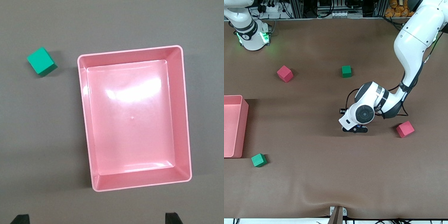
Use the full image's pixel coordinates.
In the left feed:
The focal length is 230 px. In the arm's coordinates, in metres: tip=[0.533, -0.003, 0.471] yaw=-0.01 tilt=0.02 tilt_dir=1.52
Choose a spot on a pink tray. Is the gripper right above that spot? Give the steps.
Pink tray: at (183, 114)
Going straight down, the gripper lands at: (107, 139)
Offset right in the image ≈ 0.186 m
Offset up in the image ≈ 0.065 m
Image right, in the arm's axes = (cos(yaw), sin(yaw)) = (cos(-0.01), sin(-0.01)) = (1.000, -0.010)
Image up, in the arm's axes = (-sin(yaw), cos(yaw)) = (0.010, 1.000)
Move = offset right * image right + offset up * image up = 0.186 * (1.000, -0.010) + 0.065 * (0.010, 1.000) = (0.187, 0.063) m
New position = tip + move = (0.533, -0.003) + (0.187, 0.063) = (0.720, 0.060) m
Distance to move = sqrt(0.187^2 + 0.063^2) = 0.197 m
Lined up (within 0.02 m)? 0.197 >= 0.02, so no
